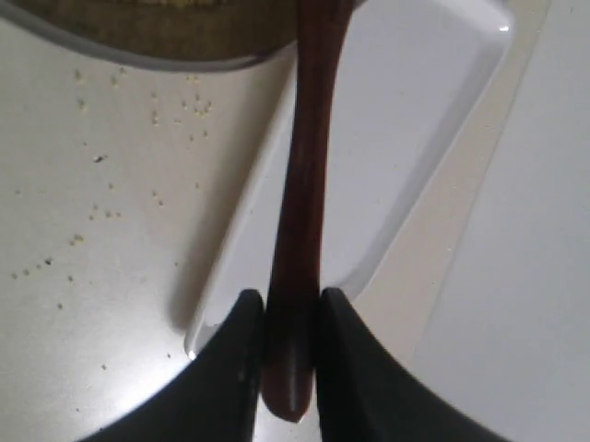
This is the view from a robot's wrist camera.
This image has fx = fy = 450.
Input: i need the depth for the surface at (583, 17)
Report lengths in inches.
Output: Approx. 13.2 inches.
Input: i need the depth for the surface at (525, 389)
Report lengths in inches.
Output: Approx. 23.1 inches.
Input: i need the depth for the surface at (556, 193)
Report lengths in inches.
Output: Approx. 16.6 inches.
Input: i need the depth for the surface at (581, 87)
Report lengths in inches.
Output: Approx. 14.2 inches.
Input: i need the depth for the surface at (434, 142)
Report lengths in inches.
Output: Approx. 13.6 inches.
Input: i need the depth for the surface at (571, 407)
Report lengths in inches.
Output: Approx. 20.9 inches.
